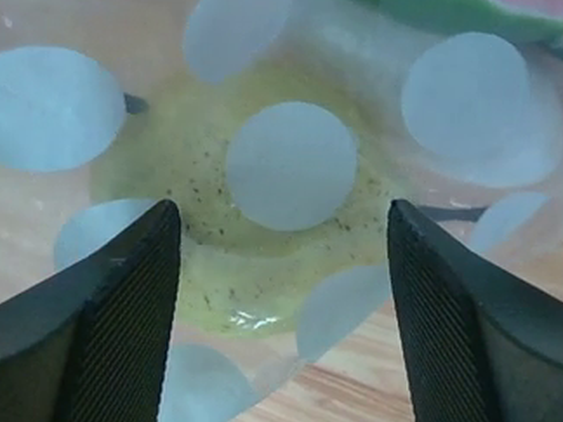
**Question:** Where in the image can you see a pale yellow fruit?
**Answer:** (237, 233)

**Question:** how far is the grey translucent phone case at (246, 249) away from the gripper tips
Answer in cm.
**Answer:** Can't see any grey translucent phone case.

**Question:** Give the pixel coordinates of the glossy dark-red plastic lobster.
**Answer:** No glossy dark-red plastic lobster visible.

